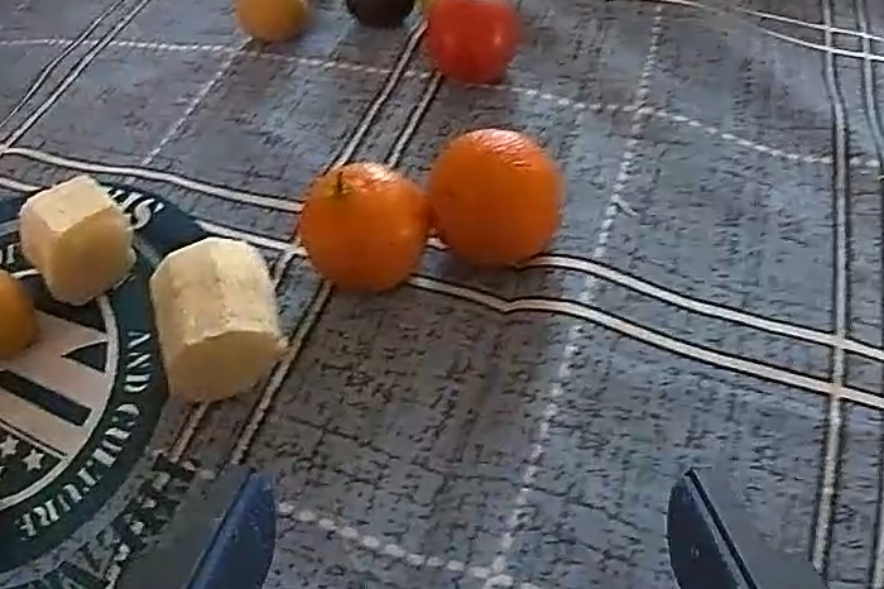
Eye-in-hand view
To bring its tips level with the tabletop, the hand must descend 4 centimeters.
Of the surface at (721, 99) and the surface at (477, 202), the surface at (721, 99) is lower.
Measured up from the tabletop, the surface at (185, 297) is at 3 centimeters.
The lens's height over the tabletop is 17 centimeters.
